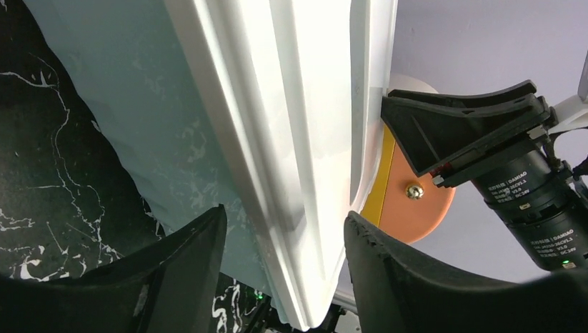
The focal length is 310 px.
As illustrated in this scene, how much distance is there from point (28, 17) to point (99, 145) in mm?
83

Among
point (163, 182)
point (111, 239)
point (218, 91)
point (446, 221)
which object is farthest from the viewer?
point (446, 221)

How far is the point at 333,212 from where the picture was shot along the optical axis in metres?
0.205

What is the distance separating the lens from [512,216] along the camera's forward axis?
26.0 centimetres

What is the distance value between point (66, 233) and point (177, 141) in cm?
12.1

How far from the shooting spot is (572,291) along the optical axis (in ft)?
0.105

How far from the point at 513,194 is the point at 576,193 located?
4.3 centimetres

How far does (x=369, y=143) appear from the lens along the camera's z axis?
272mm

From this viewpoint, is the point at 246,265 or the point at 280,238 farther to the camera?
the point at 246,265

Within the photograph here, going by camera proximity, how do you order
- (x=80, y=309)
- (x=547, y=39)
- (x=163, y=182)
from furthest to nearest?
(x=547, y=39) > (x=163, y=182) > (x=80, y=309)

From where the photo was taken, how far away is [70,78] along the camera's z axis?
0.184m

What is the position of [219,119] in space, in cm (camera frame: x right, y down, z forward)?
(-2.5, -1.5, 10.2)

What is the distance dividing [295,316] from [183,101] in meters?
0.155

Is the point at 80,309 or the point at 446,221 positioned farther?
the point at 446,221

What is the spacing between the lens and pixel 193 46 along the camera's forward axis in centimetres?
8.7

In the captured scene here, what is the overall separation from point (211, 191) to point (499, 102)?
252 millimetres

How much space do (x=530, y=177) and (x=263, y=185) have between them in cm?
22.6

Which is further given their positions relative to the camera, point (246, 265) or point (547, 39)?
point (547, 39)

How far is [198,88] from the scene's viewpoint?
9.7 cm

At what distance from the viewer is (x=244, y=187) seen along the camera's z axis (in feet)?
0.398

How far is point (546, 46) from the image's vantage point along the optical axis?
0.481 metres

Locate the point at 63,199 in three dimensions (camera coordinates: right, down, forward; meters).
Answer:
(-0.151, 0.022, 0.196)

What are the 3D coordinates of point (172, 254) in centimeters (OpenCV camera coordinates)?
(-3.3, 2.4, 8.2)
